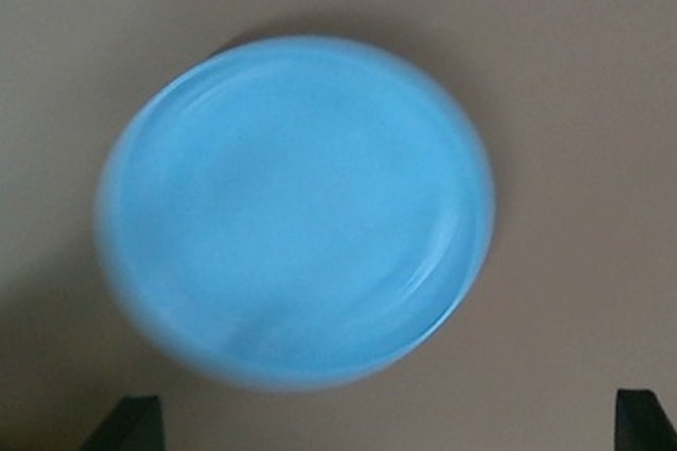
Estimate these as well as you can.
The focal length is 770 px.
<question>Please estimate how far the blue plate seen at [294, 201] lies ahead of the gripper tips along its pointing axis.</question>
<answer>Approximately 25.5 centimeters.</answer>
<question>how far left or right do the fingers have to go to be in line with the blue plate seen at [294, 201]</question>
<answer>Left: 7.2 centimeters.</answer>
